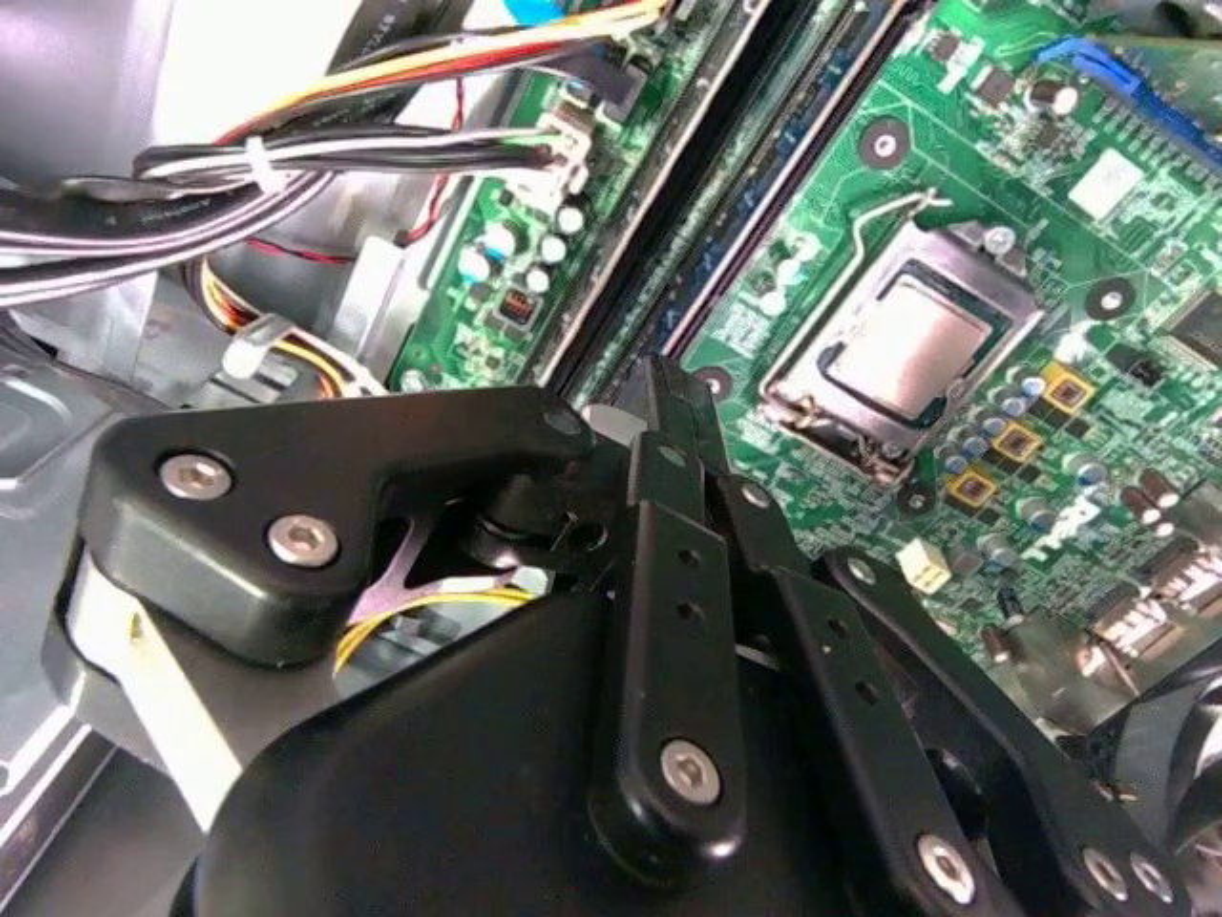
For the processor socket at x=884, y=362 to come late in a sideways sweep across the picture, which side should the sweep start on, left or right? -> Left.
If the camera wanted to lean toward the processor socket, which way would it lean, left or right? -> Right.
